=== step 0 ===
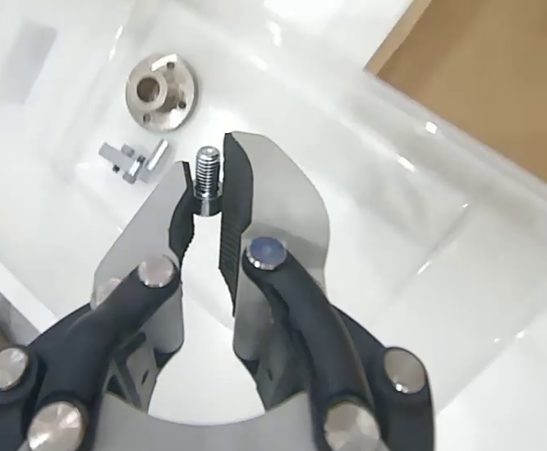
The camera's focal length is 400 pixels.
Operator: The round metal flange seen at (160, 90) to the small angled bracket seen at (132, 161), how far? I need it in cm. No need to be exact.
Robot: That's roughly 6cm.
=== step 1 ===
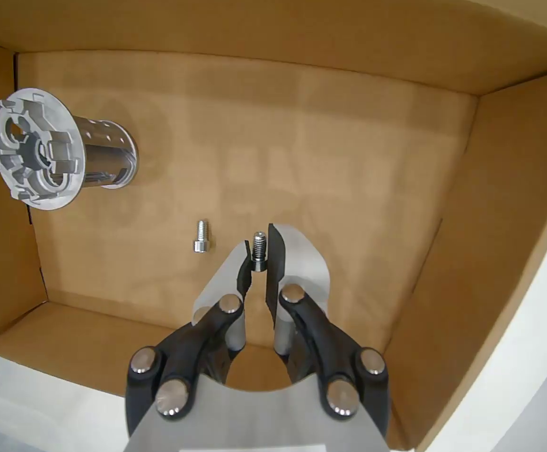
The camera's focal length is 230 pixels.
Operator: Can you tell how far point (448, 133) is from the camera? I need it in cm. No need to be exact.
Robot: Estimated at 13cm.
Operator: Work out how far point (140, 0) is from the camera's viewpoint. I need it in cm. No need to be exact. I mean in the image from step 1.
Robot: Roughly 8cm.
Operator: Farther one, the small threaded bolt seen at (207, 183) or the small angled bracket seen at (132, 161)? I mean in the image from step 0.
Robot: The small angled bracket.
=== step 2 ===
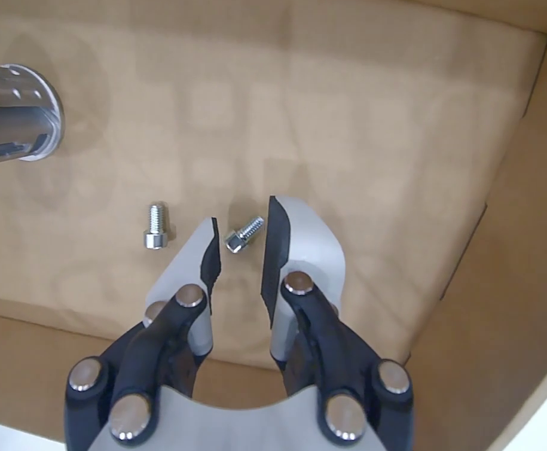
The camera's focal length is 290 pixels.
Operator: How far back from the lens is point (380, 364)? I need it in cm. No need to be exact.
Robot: The camera is 7cm from point (380, 364).
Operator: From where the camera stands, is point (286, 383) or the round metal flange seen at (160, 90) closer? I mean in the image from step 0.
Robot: Point (286, 383) is the nearer one.
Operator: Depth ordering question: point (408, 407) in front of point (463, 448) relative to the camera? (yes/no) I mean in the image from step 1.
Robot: yes
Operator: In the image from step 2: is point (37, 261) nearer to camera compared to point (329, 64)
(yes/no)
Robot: no
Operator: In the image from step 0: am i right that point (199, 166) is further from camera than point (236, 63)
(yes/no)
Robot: no
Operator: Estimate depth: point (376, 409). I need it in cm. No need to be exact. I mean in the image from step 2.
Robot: Roughly 7cm from the viewpoint.
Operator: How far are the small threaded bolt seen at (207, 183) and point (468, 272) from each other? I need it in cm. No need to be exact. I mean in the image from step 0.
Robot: Estimated: 20cm.
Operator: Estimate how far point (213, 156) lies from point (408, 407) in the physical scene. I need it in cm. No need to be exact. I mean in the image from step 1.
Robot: About 20cm.
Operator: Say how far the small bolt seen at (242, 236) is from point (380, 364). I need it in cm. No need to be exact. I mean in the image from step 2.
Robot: 8cm
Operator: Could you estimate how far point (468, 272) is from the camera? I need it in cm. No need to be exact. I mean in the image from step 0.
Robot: 26cm, roughly.
